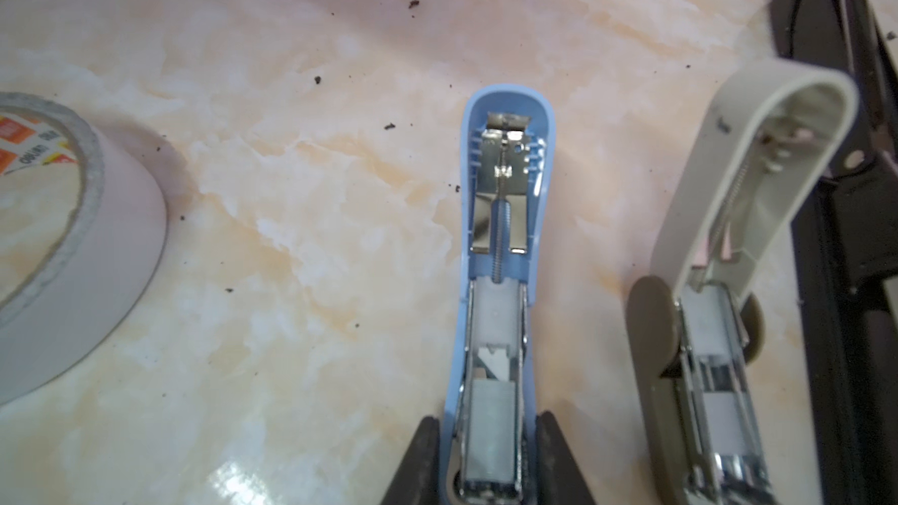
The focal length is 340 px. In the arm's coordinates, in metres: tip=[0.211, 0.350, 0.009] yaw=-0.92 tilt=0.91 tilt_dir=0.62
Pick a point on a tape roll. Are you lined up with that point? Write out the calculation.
Tape roll: pixel (98, 274)
Going straight down, the gripper lands at: (479, 435)
Error right in the picture ≈ -0.109 m
Error up in the picture ≈ 0.040 m
Picture right, in the arm's axes = (cos(yaw), sin(yaw)) = (cos(-0.92), sin(-0.92)) = (0.606, -0.796)
Picture up, in the arm's axes = (-sin(yaw), cos(yaw)) = (0.796, 0.606)
Move = error right × picture right + error up × picture up = -0.109 × (0.606, -0.796) + 0.040 × (0.796, 0.606) = (-0.034, 0.111) m
Target = tip + move = (0.211, 0.350) + (-0.034, 0.111) = (0.177, 0.461) m
Distance to move = √((-0.034)² + 0.111²) = 0.116 m
Lined up (within 0.02 m)? 0.116 ≥ 0.02, so no
